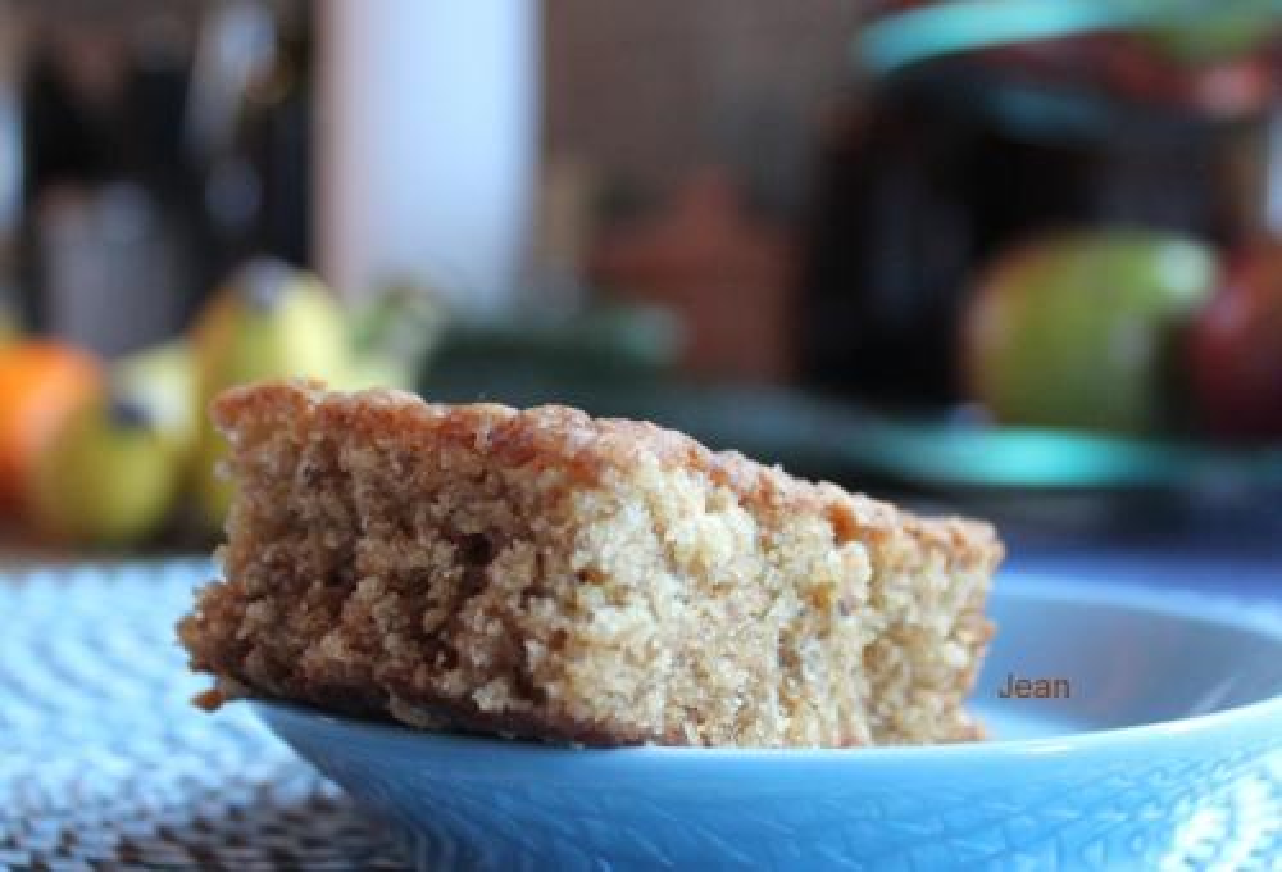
Question: what is distance of the slice of cake seen at column 580, row 583 to the camera
Answer: 0.27 m

Question: What's the z-distance of point column 437, row 498 from the camera?
Answer: 0.28 m

Question: What is the distance between the camera and point column 1080, row 662?
Answer: 0.36 m

Question: How far away from the viewer does point column 998, row 683 sit?
Answer: 0.37 m

Question: Give the depth of point column 308, row 660 relative to the camera.
Answer: 0.29 m

Question: how far between the slice of cake seen at column 580, row 583 and point column 308, row 660
Answer: 0.04 m

